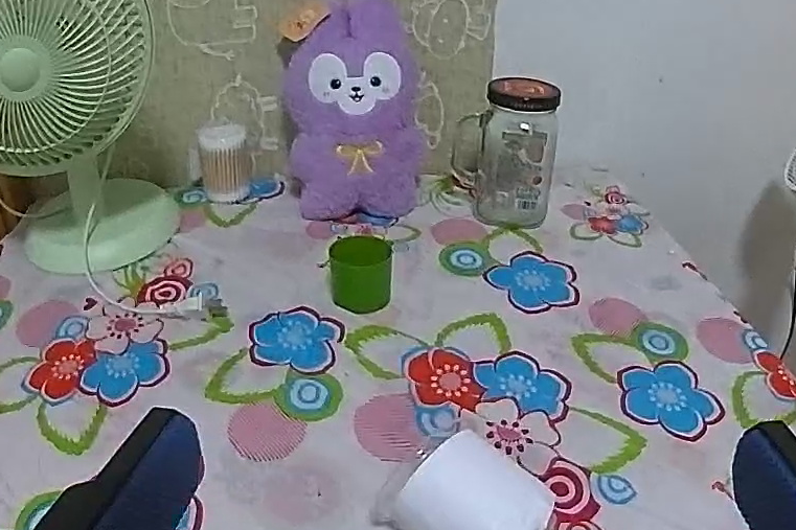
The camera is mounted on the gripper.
(1) Were the two exactly the same model, which would appear tinier in this gripper's view, the purple plush toy or the green fan?
Solution: the purple plush toy
(2) If someone viewed this photo upside down, would the green plastic cup look higher than the green fan to them?
Solution: yes
(3) If the camera image is displayed rotated a half-turn, which side, right or left, would the green fan be on relative to the green plastic cup?
Solution: right
(4) Which way should the gripper drift, right or left, to bump into the green fan?
Solution: left
(5) Sorting the green fan and the green plastic cup by pixel row counted from the top, smallest first, which ends up first in the list: the green fan or the green plastic cup?
Solution: the green fan
(6) Which direction should the purple plush toy be pushed, toward the camera or away from the camera, so it ends up the same distance from the lens as the green fan?
Solution: toward the camera
